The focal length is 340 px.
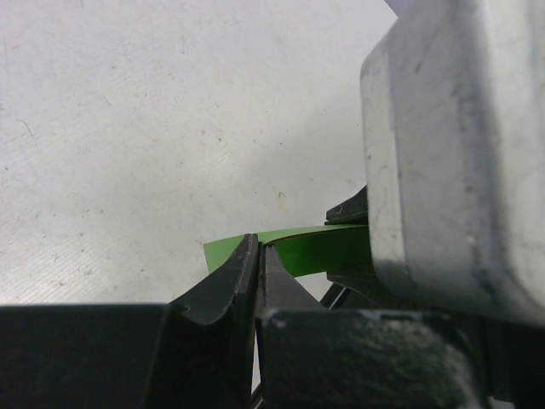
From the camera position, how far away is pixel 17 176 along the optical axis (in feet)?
0.840

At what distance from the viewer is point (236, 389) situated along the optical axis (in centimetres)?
7.3

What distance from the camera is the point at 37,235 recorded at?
25.1cm

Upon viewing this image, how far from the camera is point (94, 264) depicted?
0.859 ft

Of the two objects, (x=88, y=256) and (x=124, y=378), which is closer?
(x=124, y=378)

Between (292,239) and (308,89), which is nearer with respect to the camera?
(292,239)

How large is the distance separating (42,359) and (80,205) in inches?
10.79

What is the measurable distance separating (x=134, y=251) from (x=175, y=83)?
0.573ft

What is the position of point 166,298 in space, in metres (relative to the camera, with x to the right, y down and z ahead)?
(-0.087, 0.075, 0.277)

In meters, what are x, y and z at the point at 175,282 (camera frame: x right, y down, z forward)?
(-0.081, 0.063, 0.285)

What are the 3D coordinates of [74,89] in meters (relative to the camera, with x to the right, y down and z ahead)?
(-0.174, -0.105, 0.293)

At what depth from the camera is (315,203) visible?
0.372 metres

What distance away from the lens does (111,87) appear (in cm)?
30.9

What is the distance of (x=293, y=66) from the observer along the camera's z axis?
1.370 feet

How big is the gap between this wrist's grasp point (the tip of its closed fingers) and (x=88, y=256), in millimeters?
179

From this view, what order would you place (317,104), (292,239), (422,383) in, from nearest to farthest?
(422,383)
(292,239)
(317,104)

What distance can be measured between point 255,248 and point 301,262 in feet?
0.130

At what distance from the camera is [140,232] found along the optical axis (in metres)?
0.284

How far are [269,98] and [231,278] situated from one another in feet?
1.068

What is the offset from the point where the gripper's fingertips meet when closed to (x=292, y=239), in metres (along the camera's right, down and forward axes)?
(0.015, -0.003, 0.008)

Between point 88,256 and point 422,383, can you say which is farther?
point 88,256

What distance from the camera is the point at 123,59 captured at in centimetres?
32.2

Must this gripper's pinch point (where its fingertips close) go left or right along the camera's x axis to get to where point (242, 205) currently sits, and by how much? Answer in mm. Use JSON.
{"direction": "left", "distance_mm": 23}

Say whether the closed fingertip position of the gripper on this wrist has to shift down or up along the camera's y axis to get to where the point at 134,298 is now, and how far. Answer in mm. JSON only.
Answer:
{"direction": "down", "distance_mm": 55}

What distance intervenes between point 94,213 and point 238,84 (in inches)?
8.06

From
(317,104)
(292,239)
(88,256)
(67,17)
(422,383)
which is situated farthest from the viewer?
(317,104)

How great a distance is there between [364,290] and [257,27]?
0.369 m
